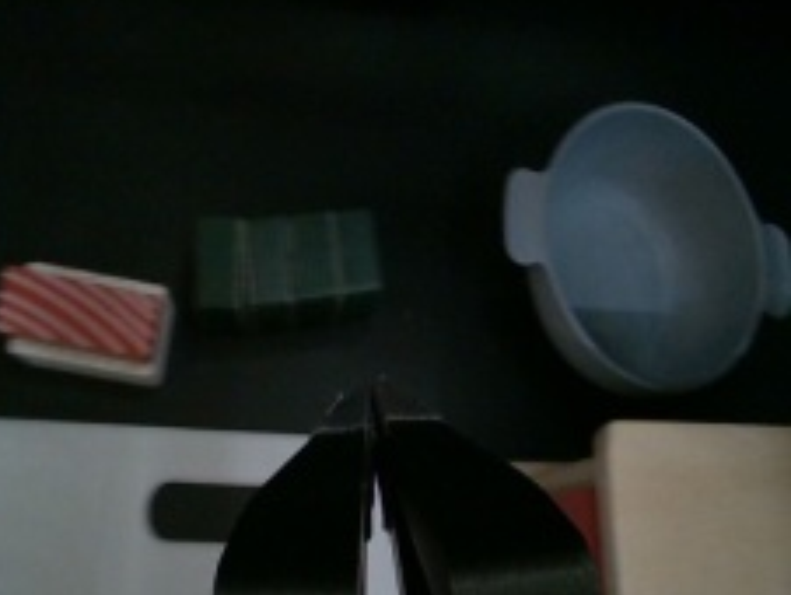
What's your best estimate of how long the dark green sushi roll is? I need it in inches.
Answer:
3.8 inches end to end.
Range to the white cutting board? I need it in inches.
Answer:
I'd estimate 10.9 inches.
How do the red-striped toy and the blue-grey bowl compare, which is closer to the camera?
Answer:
The red-striped toy is closer to the camera.
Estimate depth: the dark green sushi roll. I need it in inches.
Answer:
Approximately 11.4 inches.
